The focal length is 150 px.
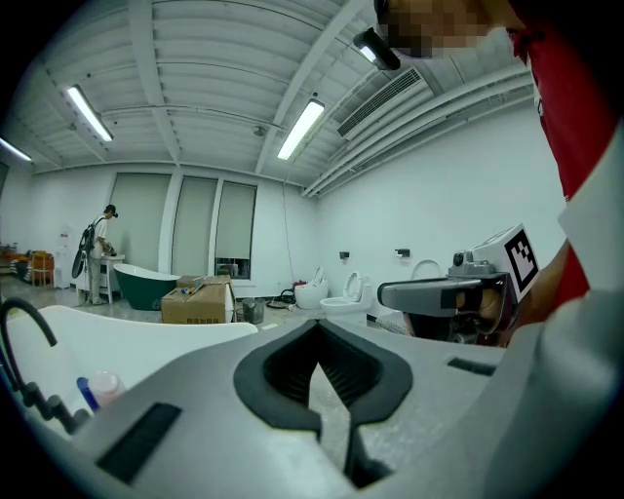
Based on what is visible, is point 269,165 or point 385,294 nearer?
point 385,294

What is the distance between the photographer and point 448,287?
0.11m

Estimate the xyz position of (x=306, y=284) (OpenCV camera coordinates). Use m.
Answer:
(-0.154, 0.788, 3.168)

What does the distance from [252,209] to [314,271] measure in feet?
6.98

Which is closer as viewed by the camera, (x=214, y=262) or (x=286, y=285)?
(x=214, y=262)

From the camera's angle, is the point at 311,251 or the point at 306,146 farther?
the point at 311,251

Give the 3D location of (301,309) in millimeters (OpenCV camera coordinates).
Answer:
(-226, 1165, 2671)

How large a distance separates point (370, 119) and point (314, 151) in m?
1.28

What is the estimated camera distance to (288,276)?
11.060 ft

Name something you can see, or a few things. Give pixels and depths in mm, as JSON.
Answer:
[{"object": "ceiling tube", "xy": [300, 127], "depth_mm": 1592}]

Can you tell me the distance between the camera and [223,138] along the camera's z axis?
2002mm

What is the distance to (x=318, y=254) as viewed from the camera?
146.32 inches

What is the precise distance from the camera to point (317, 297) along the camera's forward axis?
9.153ft

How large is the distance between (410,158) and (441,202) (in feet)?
2.69

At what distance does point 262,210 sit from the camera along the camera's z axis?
3.22 meters

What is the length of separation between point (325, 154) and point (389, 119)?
4.716 feet

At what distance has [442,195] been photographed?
1.38 metres

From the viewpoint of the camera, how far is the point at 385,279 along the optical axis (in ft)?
6.70
